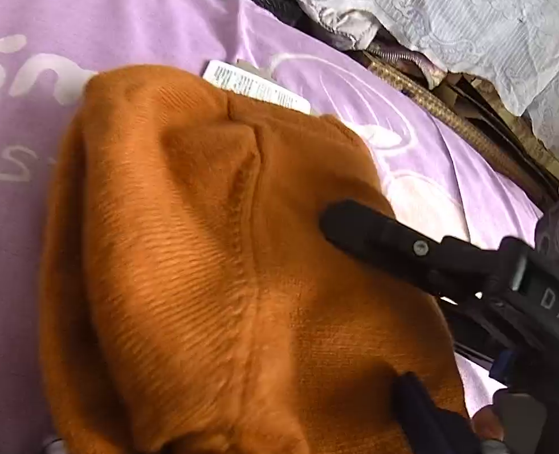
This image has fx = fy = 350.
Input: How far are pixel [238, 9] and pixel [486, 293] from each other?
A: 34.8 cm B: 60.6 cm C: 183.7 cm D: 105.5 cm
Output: A
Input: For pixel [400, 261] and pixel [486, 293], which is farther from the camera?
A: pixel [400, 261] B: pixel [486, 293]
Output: A
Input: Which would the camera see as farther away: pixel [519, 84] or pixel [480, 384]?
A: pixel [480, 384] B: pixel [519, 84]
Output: B
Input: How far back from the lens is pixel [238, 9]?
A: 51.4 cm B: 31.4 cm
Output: B
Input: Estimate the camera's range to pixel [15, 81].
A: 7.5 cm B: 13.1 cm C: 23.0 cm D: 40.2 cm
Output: B
